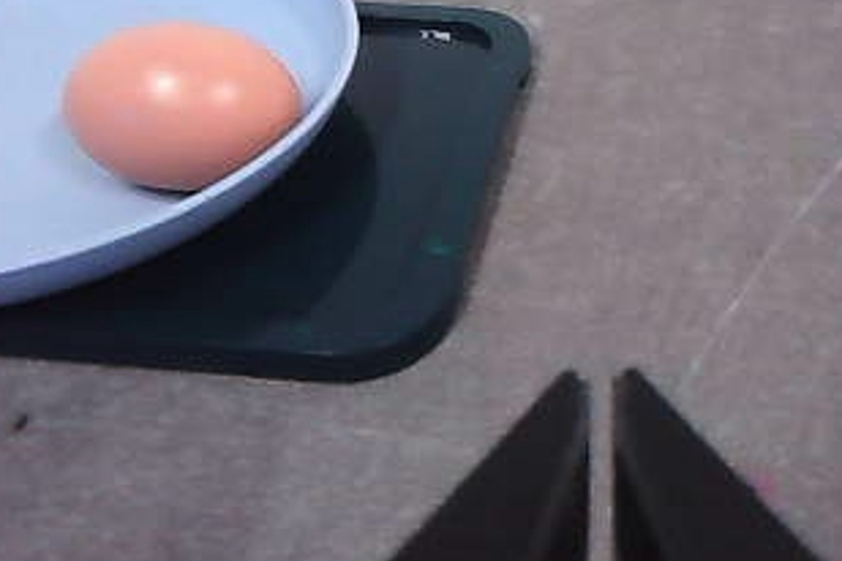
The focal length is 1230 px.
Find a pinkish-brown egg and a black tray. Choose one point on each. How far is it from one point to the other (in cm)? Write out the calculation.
Pinkish-brown egg: pixel (170, 102), depth ~ 30.3 cm
Black tray: pixel (333, 279), depth ~ 30.3 cm
Difference in the image plane ~ 5.9 cm
Depth difference = 30.3 - 30.3 = 0.0 cm
Straight-line distance = sqrt(difference in the image plane**2 + depth difference**2) = sqrt(5.9**2 + 0.0**2) = 5.9 cm
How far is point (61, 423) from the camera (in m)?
0.271
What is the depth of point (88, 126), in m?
0.309
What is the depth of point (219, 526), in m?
0.248
